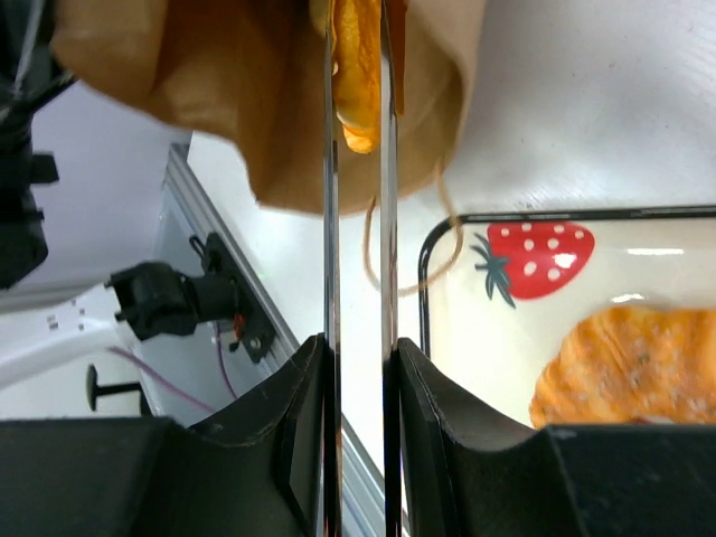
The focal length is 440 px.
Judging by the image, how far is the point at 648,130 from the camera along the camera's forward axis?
238mm

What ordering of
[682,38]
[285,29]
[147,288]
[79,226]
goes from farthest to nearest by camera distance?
[79,226]
[147,288]
[285,29]
[682,38]

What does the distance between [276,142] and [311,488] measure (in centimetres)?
25.8

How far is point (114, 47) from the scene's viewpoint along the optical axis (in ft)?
0.757

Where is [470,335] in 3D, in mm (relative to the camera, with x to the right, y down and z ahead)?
(79, 45, 336)

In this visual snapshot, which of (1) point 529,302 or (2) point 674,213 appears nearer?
(2) point 674,213

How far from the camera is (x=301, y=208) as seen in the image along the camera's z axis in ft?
0.988

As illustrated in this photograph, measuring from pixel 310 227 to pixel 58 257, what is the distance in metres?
0.534

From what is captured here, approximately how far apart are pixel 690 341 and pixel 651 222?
6.9 cm

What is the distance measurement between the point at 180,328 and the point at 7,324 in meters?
0.169

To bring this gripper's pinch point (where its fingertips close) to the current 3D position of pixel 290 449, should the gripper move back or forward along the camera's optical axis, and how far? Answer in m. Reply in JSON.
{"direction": "back", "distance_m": 0.083}

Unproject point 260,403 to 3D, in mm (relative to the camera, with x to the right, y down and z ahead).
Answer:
(-21, 25, 85)

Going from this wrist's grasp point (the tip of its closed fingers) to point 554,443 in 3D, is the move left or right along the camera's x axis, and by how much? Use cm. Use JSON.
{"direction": "right", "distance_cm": 1.6}

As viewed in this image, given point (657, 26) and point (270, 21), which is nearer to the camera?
point (657, 26)

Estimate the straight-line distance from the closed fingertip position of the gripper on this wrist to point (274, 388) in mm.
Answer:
59

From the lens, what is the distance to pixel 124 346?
0.502m

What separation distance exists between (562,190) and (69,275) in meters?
0.827

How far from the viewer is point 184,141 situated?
71.5 cm

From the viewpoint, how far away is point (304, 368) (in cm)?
10.6

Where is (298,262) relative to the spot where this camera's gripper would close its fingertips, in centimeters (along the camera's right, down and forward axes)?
(-7.6, -3.3, 35.1)

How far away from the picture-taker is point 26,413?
6.197 feet

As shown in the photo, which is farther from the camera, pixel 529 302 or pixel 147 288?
pixel 147 288

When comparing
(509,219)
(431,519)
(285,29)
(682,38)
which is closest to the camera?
(431,519)

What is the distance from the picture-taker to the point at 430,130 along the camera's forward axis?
25.2 cm

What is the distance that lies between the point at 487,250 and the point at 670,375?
13.9cm

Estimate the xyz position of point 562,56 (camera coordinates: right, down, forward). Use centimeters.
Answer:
(11.9, -13.3, 26.4)

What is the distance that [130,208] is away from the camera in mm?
753
